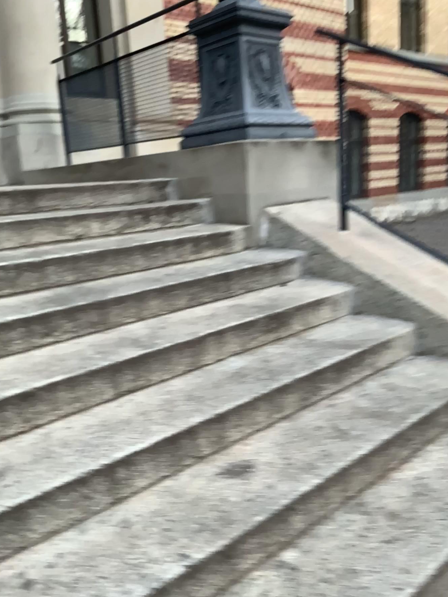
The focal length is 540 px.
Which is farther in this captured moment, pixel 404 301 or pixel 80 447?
pixel 404 301

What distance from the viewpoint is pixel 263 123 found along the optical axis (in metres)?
3.18

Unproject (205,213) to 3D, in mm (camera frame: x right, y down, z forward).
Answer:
(-106, -494, 3127)

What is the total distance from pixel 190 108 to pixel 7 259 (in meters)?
2.08

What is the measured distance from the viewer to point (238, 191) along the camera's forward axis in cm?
300

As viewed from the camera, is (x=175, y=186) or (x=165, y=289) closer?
(x=165, y=289)

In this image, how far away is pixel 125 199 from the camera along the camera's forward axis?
3.02 m

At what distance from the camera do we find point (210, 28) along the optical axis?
3440 mm

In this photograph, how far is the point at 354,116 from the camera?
9.25 ft

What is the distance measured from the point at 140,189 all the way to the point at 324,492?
2120 mm

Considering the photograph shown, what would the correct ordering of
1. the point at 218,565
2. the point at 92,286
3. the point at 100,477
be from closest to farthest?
the point at 218,565, the point at 100,477, the point at 92,286

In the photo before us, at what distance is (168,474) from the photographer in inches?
62.2

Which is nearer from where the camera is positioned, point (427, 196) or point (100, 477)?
point (100, 477)

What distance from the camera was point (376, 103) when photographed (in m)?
2.72

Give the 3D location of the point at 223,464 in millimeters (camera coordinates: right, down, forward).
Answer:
(-2, 506, 1639)

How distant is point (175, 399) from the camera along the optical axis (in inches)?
70.9

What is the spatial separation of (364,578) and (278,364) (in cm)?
86

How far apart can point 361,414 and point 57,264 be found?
1.40 meters

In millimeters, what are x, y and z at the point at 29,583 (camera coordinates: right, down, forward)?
(-435, 638, 1211)

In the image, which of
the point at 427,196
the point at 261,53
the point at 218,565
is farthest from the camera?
the point at 261,53

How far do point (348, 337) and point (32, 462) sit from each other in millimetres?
1383

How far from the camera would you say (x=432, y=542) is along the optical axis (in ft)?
4.83

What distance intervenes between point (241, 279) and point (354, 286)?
21.7 inches
